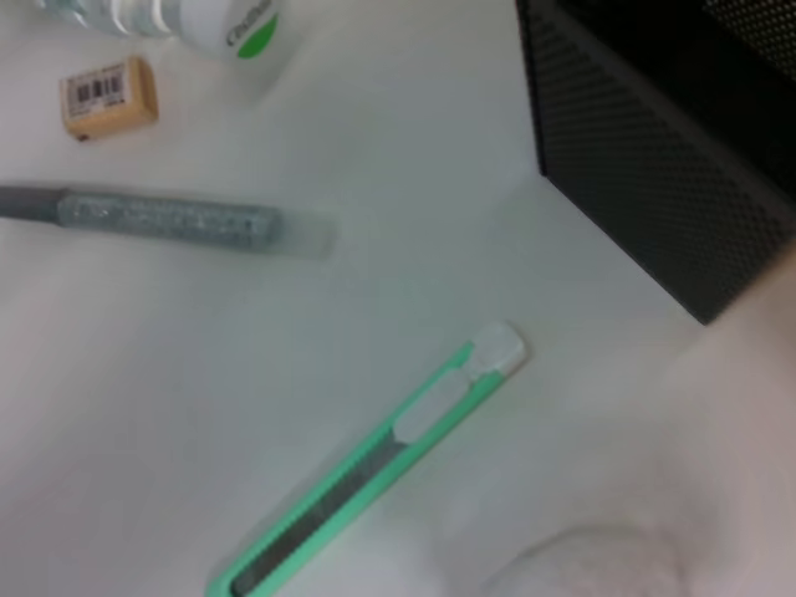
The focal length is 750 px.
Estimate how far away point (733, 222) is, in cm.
15.2
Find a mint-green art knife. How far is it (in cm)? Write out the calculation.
Location: (495, 353)
Edge pixels: (351, 453), (385, 489)
Span in the image = √((385 − 351)² + (489 − 453)²) = 50 px
Physical span ≈ 1.6 cm
Distance = focal length × physical span / span in the image = 750 × 1.6 / 50 = 24.0 cm
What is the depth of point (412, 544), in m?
0.231
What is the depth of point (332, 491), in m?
0.238
